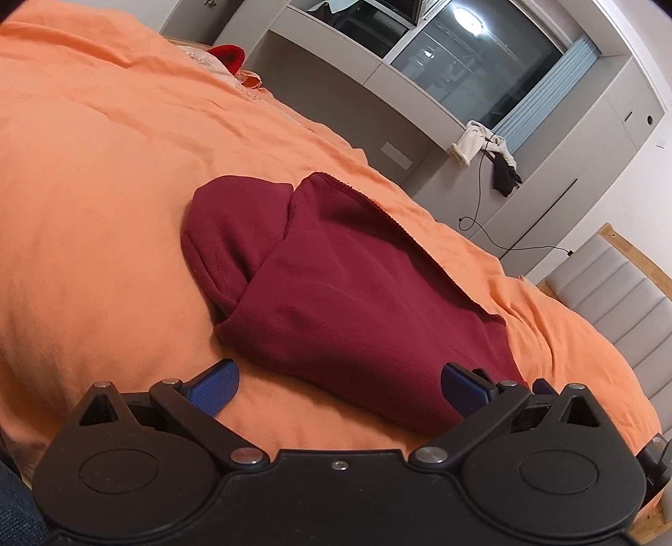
What depth does the camera see the spot at (397, 134) at? Roughly is fine.
7 ft.
What is the distance between the camera and the spot at (568, 181)? Roughly is fine.
5 ft.
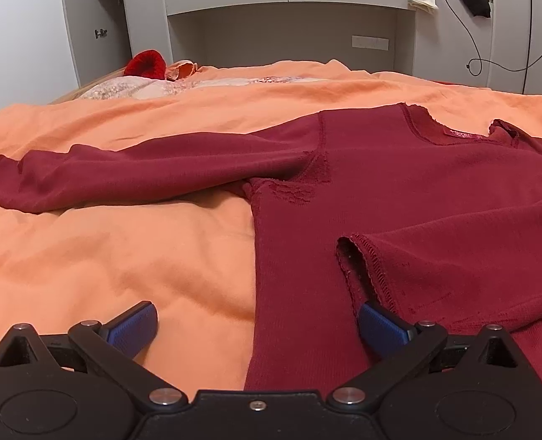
What depth does the camera see the spot at (318, 57) at? Roughly is fine.
6 ft.
What is the distance between the camera and the spot at (175, 23)? Roughly is fine.
5 ft.
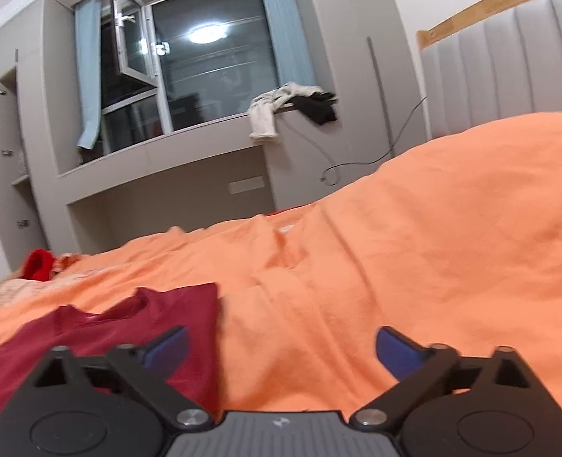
What depth does the camera see the spot at (145, 203) at? Roughly is fine.
7 ft.
What is the distance between the camera and the spot at (311, 67)? Roughly is fine.
6 ft.
